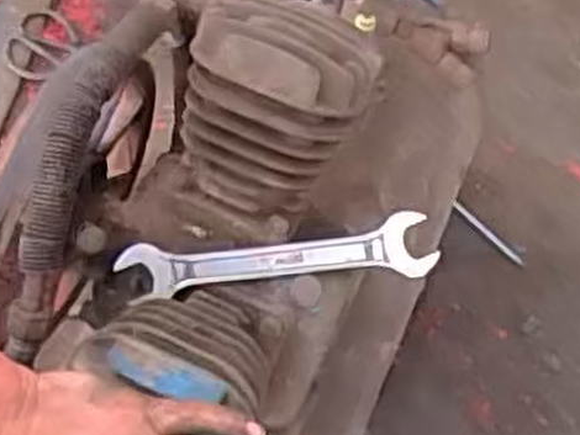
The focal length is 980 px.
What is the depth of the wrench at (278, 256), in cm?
65.4
